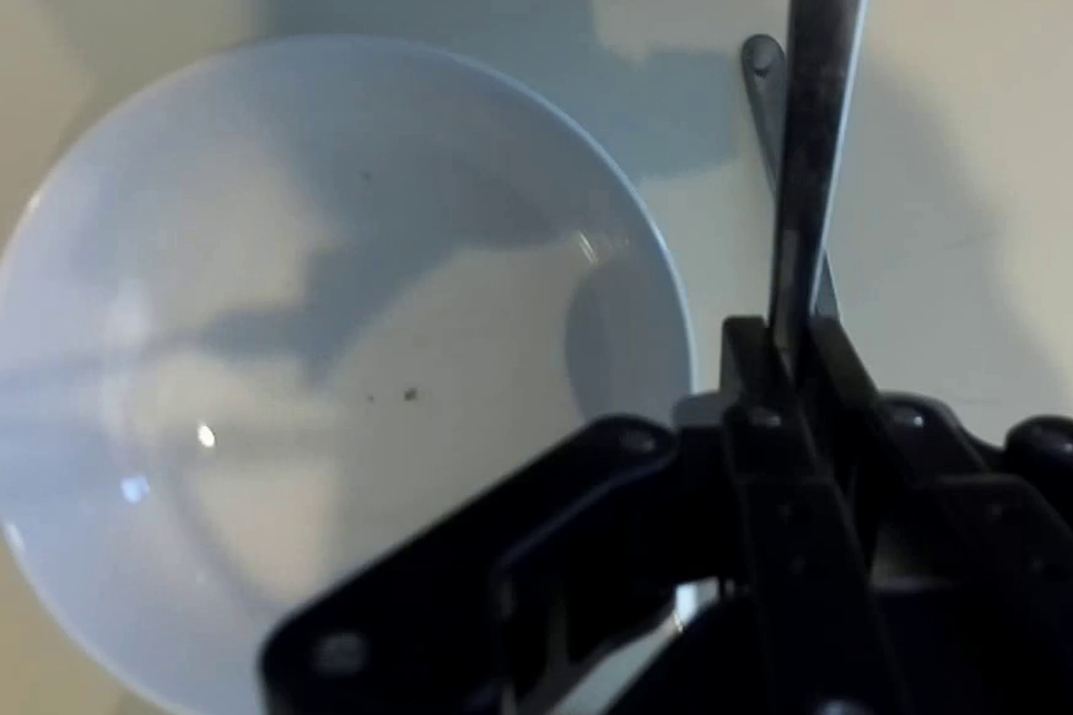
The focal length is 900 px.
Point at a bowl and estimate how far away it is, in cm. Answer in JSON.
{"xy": [333, 293], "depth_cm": 26.9}
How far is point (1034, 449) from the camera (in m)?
0.118
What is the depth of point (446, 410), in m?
0.269
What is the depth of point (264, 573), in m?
0.261
